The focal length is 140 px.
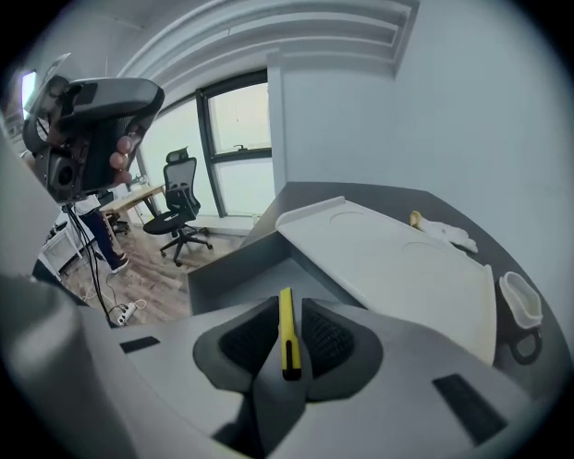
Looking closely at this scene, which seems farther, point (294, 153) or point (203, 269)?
point (294, 153)

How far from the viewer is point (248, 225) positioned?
1.802m

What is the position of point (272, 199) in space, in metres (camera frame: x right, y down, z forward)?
(-0.193, -0.386, 1.798)

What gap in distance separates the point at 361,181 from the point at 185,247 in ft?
7.138

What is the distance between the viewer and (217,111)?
1.333 meters

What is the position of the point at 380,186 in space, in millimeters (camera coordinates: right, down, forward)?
(492, -230, 641)

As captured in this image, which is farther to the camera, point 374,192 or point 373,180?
point 373,180

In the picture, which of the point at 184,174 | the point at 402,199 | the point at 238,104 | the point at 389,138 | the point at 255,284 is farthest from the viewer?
the point at 184,174

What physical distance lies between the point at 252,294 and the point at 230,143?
6.277 ft

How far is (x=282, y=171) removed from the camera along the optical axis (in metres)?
1.307

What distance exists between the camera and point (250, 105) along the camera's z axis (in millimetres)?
1252

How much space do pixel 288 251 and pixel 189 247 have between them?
187.9 cm

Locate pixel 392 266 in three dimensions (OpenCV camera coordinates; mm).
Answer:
(101, 35, 113)

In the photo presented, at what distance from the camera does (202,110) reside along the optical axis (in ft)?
4.195

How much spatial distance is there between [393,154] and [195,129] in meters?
2.310

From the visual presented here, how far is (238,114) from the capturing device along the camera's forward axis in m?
1.331

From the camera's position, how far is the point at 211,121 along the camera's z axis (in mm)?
1398

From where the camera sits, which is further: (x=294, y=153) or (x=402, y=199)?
(x=294, y=153)

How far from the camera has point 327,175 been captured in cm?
125.1

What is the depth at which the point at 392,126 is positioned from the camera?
34.26 inches

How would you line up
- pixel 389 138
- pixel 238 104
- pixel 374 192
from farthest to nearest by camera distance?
1. pixel 238 104
2. pixel 389 138
3. pixel 374 192

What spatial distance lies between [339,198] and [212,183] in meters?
2.004

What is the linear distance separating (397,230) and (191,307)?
25.9 cm
